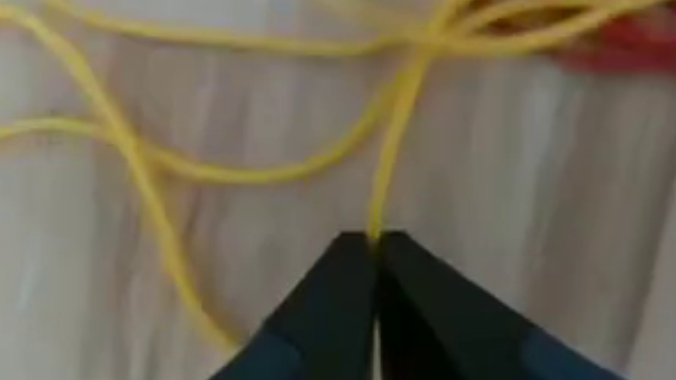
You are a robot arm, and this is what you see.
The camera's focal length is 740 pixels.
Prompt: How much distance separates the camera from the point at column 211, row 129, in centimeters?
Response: 10.7 centimeters

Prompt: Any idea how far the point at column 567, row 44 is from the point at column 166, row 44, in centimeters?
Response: 5.6 centimeters

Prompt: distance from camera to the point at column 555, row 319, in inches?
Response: 4.2 inches

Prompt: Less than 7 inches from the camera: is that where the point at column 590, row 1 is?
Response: Yes

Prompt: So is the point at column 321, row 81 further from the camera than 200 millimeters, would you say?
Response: No

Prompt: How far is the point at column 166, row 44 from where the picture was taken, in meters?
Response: 0.105 meters

